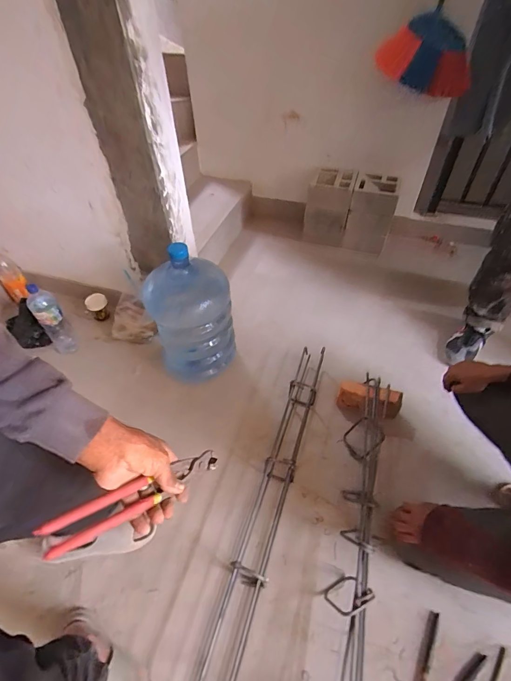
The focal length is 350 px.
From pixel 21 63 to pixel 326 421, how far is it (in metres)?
1.33

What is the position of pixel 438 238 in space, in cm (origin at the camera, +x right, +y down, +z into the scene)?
(88.5, -49.1, 169.2)

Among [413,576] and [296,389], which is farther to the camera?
[296,389]

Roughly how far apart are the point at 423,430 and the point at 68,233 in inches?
55.22

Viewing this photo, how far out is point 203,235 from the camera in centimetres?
174.3

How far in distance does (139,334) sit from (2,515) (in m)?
0.97

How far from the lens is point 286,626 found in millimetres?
799

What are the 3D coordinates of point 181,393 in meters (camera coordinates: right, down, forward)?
(-0.257, 0.183, 1.212)

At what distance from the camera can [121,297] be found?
139.4 cm

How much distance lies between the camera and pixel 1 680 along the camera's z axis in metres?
0.41

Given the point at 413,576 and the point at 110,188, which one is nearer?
the point at 413,576

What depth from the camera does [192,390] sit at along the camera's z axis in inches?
47.88

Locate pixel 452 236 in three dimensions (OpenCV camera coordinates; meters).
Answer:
(0.933, -0.494, 1.657)

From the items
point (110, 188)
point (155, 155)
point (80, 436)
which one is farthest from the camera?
point (110, 188)

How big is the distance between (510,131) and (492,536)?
1.37 m

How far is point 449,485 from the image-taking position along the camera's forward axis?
103.4cm

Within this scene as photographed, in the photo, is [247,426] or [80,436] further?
[247,426]

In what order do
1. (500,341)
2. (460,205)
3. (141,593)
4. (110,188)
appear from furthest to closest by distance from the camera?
(460,205) → (500,341) → (110,188) → (141,593)

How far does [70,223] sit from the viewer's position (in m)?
1.24

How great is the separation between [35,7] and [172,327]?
31.86 inches

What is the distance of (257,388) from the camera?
48.16 inches

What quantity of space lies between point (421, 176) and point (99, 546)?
1.79 meters

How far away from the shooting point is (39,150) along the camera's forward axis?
1.09 metres
